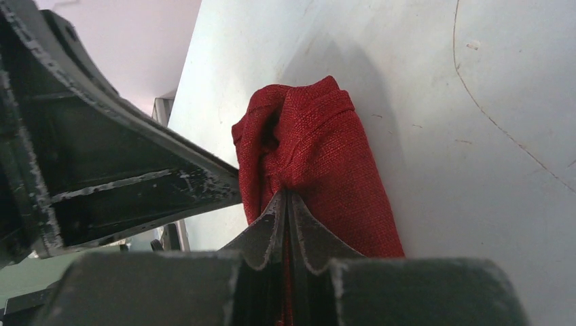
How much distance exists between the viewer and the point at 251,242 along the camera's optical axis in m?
0.083

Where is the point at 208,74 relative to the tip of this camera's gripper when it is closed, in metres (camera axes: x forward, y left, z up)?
(0.124, 0.075, 0.100)

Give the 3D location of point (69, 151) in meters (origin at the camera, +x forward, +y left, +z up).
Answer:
(0.120, 0.091, 0.005)

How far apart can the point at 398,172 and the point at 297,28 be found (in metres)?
0.099

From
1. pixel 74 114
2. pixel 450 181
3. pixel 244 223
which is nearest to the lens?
pixel 450 181

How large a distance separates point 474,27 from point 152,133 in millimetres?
125

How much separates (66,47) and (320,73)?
0.375 ft

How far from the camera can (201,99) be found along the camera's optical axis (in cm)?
29.1

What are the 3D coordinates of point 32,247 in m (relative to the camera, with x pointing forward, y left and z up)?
(0.113, 0.101, -0.033)

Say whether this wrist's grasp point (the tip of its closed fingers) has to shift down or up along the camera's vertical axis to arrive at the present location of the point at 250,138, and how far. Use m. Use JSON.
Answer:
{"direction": "up", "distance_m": 0.028}

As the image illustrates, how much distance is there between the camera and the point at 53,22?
4.91 inches

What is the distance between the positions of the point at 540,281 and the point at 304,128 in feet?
0.274

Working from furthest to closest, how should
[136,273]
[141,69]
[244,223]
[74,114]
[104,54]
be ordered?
[141,69]
[104,54]
[244,223]
[74,114]
[136,273]

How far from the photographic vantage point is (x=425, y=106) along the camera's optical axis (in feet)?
0.327

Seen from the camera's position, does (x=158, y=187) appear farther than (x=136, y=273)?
Yes

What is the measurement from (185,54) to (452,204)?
42.5 cm

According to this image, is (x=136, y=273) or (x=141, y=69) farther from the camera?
(x=141, y=69)

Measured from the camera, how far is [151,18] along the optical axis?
37.2 cm

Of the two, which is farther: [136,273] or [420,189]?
[420,189]

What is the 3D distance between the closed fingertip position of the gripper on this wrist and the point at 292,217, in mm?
40

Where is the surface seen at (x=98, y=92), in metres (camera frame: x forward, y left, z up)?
(0.120, 0.079, 0.029)

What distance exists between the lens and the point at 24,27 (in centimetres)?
9.9

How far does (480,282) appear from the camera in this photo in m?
0.032

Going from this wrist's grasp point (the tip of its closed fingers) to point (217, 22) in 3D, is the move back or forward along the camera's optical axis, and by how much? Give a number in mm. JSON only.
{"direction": "forward", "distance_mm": 106}

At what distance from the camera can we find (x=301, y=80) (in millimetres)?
157

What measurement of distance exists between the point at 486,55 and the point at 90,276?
0.104m

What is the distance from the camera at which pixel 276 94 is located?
0.131m
